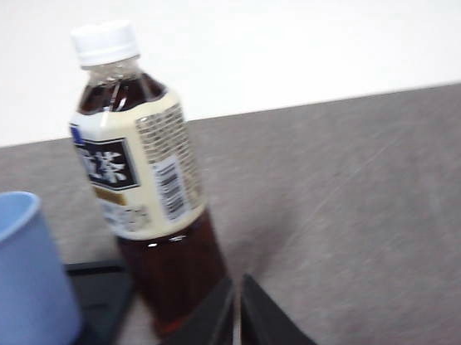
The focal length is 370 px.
Operator: Is the dark bottle at (x=148, y=177) on the gripper's right or left side?
A: left B: right
Robot: A: left
Operator: What's the remaining forward stroke to the dark bottle at (x=148, y=177)?
A: 33 mm B: 72 mm
Robot: B: 72 mm
